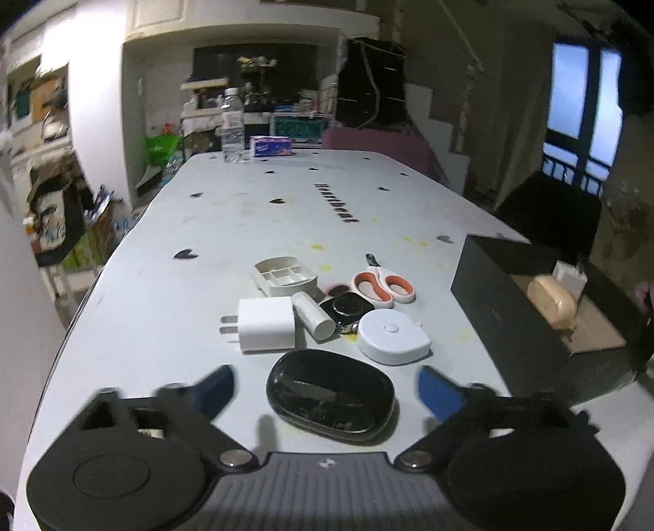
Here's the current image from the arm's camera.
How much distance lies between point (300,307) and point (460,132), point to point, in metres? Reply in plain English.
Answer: Straight-line distance, point (300,307) to point (460,132): 2.37 m.
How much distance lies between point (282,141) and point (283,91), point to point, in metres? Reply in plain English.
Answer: Straight-line distance, point (282,141) to point (283,91): 1.38 m.
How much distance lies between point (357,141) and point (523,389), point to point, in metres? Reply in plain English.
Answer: Straight-line distance, point (357,141) to point (523,389): 1.80 m.
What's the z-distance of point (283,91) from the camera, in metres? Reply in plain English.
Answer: The camera is separated from point (283,91) by 1.78 m.
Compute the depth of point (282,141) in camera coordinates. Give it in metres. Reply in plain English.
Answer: Along the camera's viewing axis, point (282,141) is 0.83 m out.
